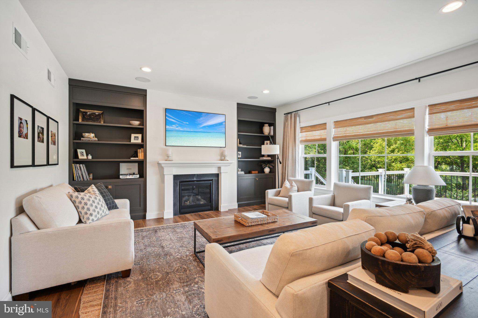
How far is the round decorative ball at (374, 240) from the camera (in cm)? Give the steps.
Edge pixels: (368, 238), (381, 244)
True size ≈ 6.1 cm
Size in the image = √((381 − 368)² + (244 − 238)²) = 14 px
Focal length ≈ 210 px
Depth = focal length × true size ÷ size in the image = 210 × 6.1 ÷ 14 = 91.5 cm
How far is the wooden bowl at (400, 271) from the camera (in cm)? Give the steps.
Edge pixels: (361, 262), (440, 278)
True size ≈ 32.5 cm
Size in the image = √((440 − 361)² + (278 − 262)²) = 81 px
Depth = focal length × true size ÷ size in the image = 210 × 32.5 ÷ 81 = 84.3 cm
